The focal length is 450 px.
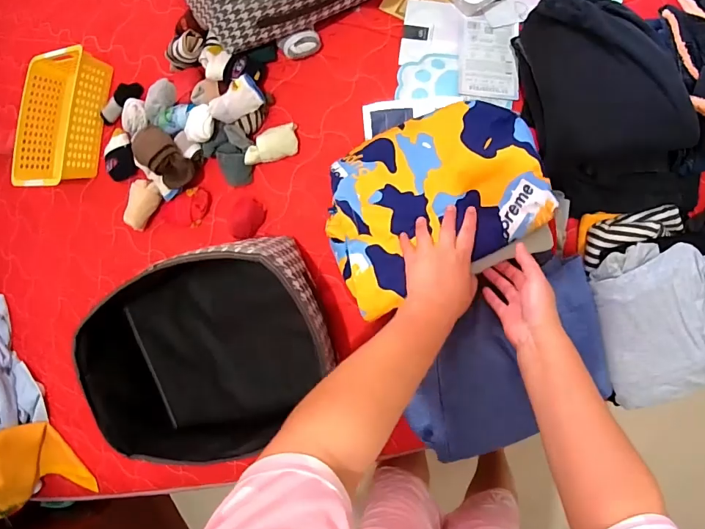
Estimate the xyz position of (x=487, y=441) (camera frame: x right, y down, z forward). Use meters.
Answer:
(0.181, 0.244, 0.567)

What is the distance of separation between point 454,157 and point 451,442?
0.395m

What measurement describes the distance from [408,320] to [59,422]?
3.446 ft

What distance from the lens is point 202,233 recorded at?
2.606 feet

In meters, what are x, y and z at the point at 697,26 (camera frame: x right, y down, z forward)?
(0.495, -0.381, 0.458)

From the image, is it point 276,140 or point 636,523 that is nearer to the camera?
point 636,523

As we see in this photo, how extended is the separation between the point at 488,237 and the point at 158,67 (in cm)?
70.4

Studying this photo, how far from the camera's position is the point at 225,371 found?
804 millimetres

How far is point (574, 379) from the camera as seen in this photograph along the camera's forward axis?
402mm

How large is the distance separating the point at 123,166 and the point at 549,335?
79.0cm

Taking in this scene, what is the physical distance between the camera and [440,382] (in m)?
0.586

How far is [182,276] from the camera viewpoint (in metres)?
0.817

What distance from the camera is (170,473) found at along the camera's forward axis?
0.897m

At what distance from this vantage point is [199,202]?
76.9cm

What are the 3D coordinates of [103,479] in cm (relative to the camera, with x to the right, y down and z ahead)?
(-67.9, 53.4, 95.2)

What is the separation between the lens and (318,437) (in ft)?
1.169

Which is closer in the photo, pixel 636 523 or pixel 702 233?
pixel 636 523

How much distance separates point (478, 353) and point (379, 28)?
55.2cm

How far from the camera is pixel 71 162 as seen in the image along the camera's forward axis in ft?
2.385

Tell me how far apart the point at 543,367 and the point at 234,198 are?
0.577m
